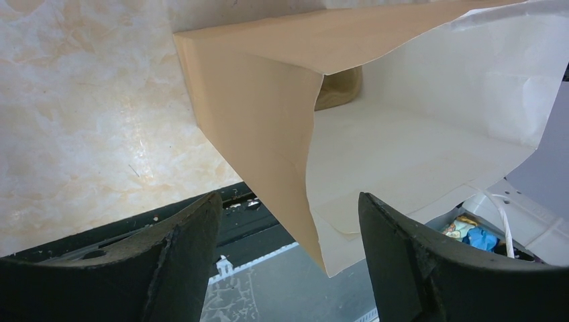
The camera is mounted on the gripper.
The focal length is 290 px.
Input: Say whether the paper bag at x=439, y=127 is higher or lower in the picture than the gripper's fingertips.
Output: Higher.
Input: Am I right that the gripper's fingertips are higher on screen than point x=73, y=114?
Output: No.
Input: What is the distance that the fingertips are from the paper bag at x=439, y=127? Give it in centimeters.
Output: 21.3 centimeters.
